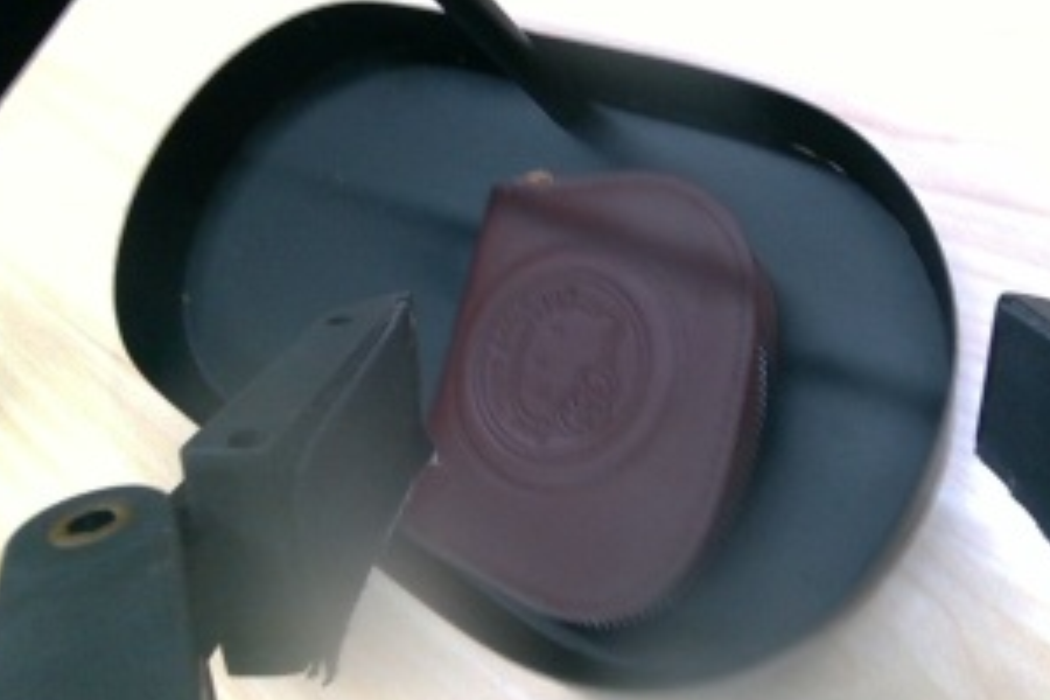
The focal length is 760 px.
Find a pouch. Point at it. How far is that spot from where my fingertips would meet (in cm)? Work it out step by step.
Where the fingertips would meet: pixel (692, 334), depth ≈ 11.2 cm
Pouch: pixel (610, 397), depth ≈ 17.9 cm
Forward = object depth − fingertip depth = 17.9 − 11.2 = 6.7 cm
Right of the fingertips ≈ -1.4 cm
Down from the fingertips ≈ 1.9 cm
Distance = √(forward² + right² + down²) = √(6.7² + (-1.4)² + 1.9²) = 7.1 cm
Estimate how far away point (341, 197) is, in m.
0.282
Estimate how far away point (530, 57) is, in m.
0.226
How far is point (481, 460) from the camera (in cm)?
18.8
